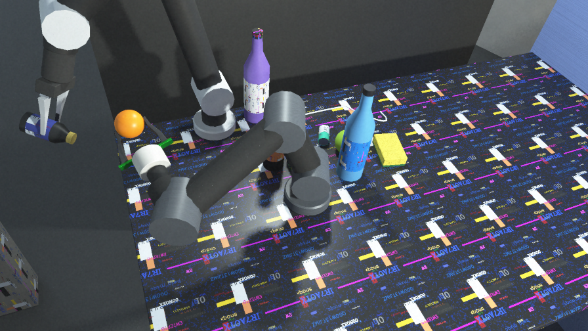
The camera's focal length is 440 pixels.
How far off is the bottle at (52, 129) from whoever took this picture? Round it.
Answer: Approx. 111 centimetres.
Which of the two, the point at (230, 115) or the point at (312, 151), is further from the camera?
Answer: The point at (230, 115).
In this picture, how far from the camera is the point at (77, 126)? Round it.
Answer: Approx. 266 centimetres.
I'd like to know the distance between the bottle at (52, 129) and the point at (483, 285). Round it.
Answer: Approx. 113 centimetres.
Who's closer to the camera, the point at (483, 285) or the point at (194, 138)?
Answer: The point at (483, 285).
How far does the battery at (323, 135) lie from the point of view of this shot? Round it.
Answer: Approx. 133 centimetres.
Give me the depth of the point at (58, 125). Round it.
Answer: Approx. 112 centimetres.
